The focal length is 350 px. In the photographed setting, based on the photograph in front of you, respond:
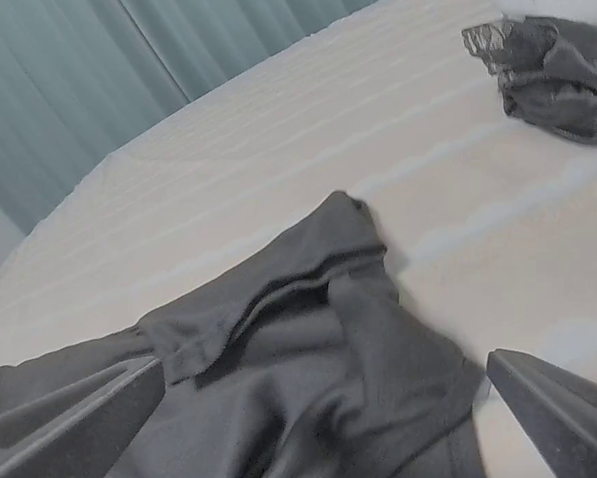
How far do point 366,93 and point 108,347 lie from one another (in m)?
0.345

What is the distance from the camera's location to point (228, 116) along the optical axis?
652 mm

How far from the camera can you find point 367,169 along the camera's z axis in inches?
10.13

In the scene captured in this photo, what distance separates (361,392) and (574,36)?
0.695ft

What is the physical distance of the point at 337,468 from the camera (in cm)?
11.7

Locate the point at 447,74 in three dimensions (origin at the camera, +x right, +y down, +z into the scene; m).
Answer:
(0.144, -0.155, 0.302)

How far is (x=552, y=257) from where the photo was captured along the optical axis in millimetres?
132

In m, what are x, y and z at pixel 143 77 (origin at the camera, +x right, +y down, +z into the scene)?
(-0.710, -0.700, 1.420)

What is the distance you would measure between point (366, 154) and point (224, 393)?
0.654 feet

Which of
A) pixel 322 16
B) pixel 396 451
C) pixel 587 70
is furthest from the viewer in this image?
pixel 322 16

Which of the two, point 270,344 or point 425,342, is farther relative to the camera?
point 270,344

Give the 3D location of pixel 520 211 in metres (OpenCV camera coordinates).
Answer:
(0.109, -0.011, 0.156)

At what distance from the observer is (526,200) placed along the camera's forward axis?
0.159 m

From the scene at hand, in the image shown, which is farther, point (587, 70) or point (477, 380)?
point (587, 70)

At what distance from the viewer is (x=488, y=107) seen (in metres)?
0.230

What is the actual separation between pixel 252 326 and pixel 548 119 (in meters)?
0.200

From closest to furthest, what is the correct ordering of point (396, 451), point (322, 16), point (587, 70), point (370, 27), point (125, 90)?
1. point (396, 451)
2. point (587, 70)
3. point (370, 27)
4. point (322, 16)
5. point (125, 90)

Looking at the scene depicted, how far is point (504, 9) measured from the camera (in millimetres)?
240

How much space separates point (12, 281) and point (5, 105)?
5.062 ft

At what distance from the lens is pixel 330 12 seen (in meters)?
1.209

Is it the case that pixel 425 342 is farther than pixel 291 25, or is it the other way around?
pixel 291 25

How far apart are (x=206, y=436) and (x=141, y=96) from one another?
1.661 m

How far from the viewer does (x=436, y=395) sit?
11.5 cm
